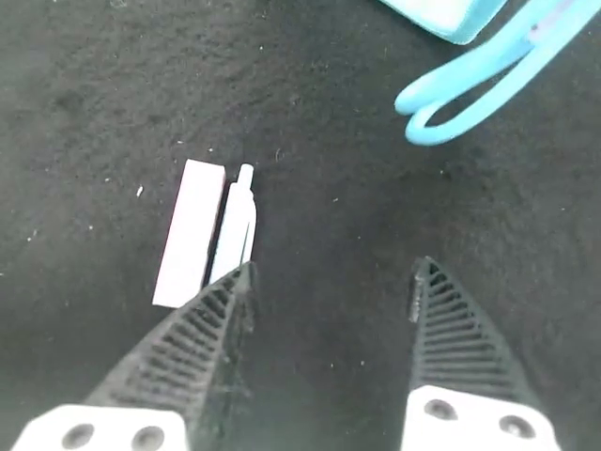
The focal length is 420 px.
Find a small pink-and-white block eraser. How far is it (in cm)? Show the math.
Location: (182, 270)
Opposite edges: (169, 230), (211, 240)
Apparent size = sqrt((211 - 169)^2 + (240 - 230)^2) = 43 px
Actual size ≈ 1.7 cm
Distance from the camera = focal length * actual size / apparent size = 420 * 1.7 / 43 = 16.6 cm
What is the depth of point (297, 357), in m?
0.17
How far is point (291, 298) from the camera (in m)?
0.18
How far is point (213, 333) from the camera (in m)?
0.10
